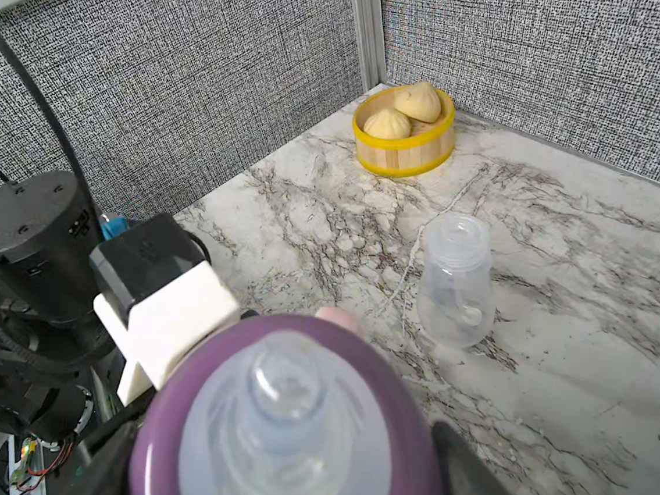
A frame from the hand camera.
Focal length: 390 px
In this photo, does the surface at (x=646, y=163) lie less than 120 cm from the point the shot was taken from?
Yes.
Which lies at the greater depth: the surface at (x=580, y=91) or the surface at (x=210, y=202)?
surface at (x=210, y=202)
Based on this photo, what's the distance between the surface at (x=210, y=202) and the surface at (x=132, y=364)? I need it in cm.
62
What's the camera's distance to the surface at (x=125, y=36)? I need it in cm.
58
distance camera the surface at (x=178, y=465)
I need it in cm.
7
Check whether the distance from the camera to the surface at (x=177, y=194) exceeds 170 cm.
No.
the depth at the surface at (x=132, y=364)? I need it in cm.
14
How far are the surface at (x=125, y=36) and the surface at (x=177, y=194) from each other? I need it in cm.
28
